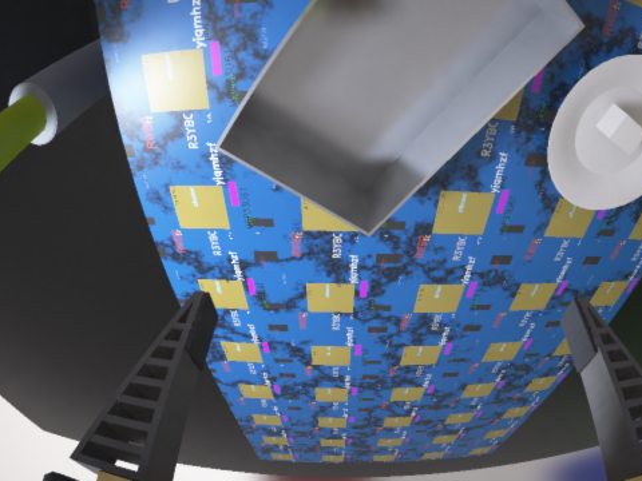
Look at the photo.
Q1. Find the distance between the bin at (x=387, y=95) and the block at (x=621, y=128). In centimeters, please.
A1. Around 28.2 cm

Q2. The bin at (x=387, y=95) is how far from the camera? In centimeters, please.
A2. Around 38.9 cm

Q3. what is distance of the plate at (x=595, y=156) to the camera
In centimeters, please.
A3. Around 40.8 cm

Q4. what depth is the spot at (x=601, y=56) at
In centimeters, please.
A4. Around 32.6 cm

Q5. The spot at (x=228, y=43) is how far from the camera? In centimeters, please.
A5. Around 36.2 cm

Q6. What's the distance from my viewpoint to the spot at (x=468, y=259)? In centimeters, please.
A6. Around 54.6 cm

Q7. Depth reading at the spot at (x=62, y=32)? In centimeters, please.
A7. Around 83.4 cm

